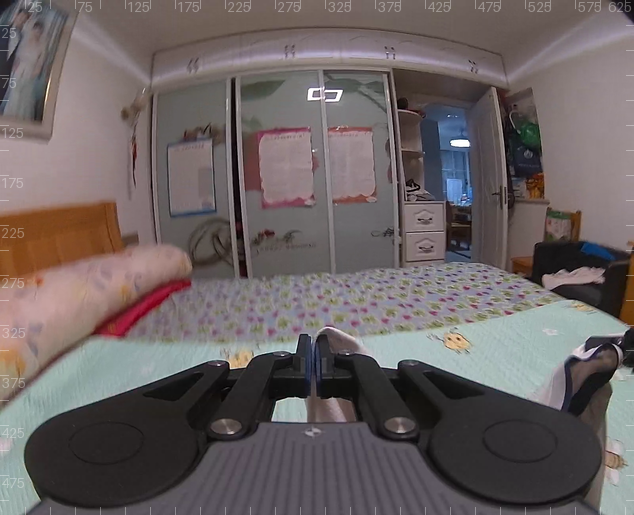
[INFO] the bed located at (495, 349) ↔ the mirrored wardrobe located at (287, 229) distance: 6.3 feet
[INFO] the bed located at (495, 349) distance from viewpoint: 2.1 feet
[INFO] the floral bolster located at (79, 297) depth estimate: 2.3 feet
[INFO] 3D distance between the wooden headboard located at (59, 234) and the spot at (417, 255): 8.2 feet
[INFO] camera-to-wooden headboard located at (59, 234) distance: 3.3 feet
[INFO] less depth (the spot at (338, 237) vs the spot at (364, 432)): the spot at (364, 432)
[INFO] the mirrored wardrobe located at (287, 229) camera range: 7.7 feet
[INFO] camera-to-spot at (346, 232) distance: 7.8 feet
